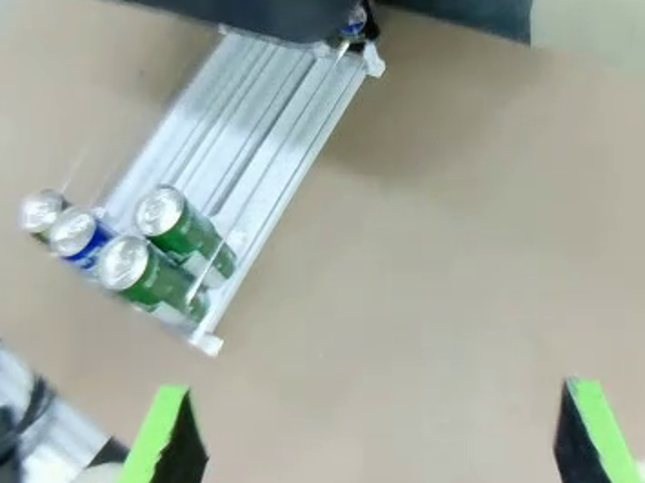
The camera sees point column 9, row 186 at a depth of 917 mm.
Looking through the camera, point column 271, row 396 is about 672 mm away.
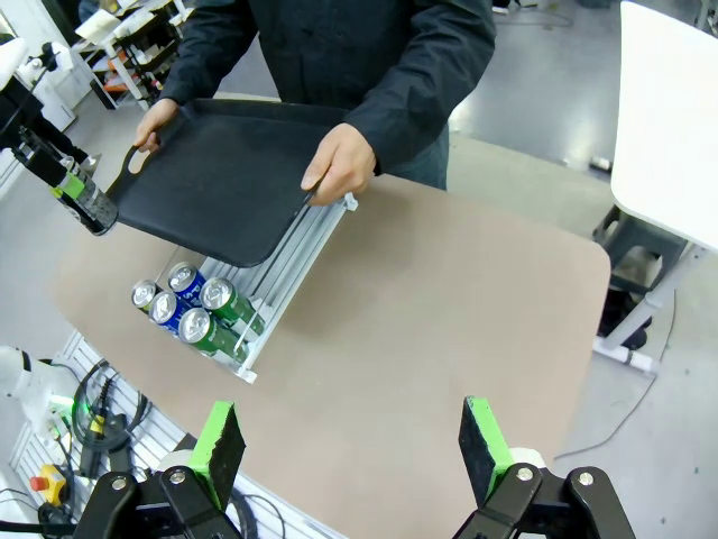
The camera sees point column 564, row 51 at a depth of 2011 mm.
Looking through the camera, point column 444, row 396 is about 565 mm away.
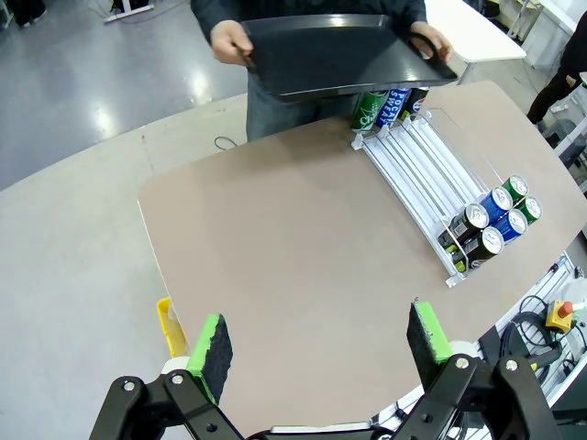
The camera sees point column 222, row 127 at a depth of 1859 mm.
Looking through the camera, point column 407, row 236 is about 658 mm away.
